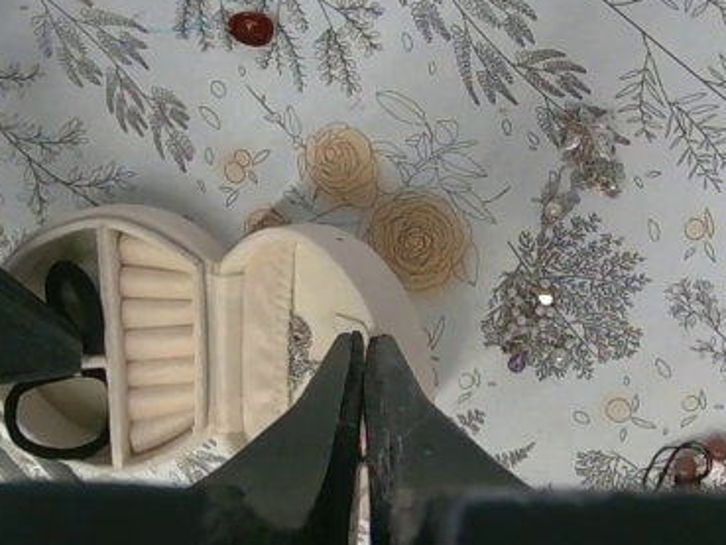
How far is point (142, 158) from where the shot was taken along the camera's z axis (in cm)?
30.7

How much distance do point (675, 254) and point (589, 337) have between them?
43 mm

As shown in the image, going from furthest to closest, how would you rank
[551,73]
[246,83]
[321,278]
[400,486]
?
1. [246,83]
2. [551,73]
3. [321,278]
4. [400,486]

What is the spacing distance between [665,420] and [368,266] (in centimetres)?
12.9

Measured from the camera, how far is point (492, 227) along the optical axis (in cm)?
28.5

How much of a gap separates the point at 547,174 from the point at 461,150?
0.032 meters

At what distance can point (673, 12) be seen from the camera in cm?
25.9

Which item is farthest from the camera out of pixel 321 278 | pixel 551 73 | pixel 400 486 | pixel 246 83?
pixel 246 83

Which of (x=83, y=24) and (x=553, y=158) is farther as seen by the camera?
(x=83, y=24)

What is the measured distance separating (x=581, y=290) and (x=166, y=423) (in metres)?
0.163

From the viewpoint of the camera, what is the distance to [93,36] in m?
0.301

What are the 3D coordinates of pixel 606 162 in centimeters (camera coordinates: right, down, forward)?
(8.7, -3.9, 27.2)

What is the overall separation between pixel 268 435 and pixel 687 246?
0.221 m

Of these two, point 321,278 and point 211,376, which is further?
point 211,376

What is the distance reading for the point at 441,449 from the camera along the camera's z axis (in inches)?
3.46

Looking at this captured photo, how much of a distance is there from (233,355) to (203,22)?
4.98 inches

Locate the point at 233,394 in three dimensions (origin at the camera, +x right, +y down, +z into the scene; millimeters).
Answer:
(-48, 45, 287)

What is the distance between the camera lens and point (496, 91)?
0.904 ft

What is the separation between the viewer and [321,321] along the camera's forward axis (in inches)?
10.10

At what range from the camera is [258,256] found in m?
0.268

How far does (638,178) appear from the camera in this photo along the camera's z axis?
271 mm

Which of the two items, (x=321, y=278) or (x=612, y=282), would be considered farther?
(x=612, y=282)

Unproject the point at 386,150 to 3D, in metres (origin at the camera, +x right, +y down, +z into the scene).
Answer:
(0.009, -0.046, 0.287)
